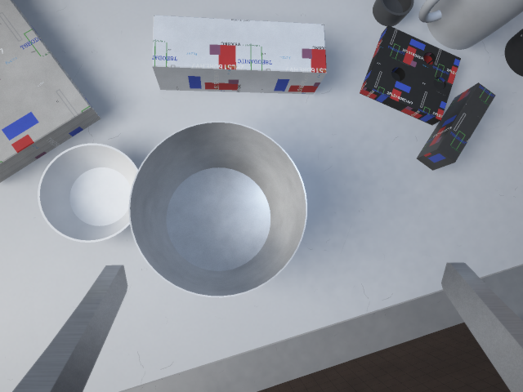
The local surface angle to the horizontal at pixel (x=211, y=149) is 83°.
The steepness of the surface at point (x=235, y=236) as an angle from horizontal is 0°.
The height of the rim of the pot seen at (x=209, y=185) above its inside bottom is 0.11 meters.
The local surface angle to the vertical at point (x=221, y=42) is 90°.
